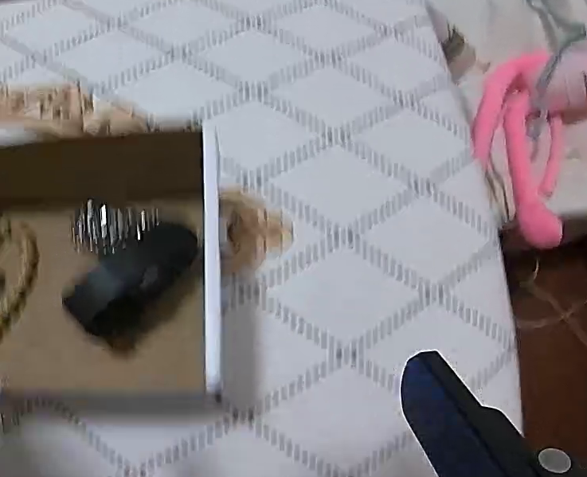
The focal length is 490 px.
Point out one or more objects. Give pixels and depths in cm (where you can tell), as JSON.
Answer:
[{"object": "black band", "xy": [131, 283]}, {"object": "pink plush toy", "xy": [569, 104], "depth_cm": 63.9}, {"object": "white table", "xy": [283, 72], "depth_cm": 32.6}]

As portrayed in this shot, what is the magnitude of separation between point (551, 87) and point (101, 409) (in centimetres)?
69.5

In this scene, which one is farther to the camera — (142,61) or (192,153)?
(142,61)

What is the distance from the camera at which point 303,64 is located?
0.331 meters

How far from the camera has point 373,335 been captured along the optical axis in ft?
0.867

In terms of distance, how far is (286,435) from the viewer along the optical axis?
239mm

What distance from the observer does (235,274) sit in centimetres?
26.8

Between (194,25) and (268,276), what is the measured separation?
19.9 cm

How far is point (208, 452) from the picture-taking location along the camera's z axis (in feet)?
0.758

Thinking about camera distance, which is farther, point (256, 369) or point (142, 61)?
point (142, 61)

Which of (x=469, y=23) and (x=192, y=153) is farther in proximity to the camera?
(x=469, y=23)

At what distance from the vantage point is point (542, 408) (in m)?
0.695

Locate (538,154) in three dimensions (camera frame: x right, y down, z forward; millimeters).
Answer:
(360, -113, 642)

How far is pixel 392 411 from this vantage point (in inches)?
9.83

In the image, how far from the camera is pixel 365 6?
0.362 meters

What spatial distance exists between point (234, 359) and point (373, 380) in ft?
0.246

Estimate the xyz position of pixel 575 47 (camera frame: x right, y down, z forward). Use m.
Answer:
(0.440, -0.272, 0.614)

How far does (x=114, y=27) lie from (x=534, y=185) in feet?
1.703
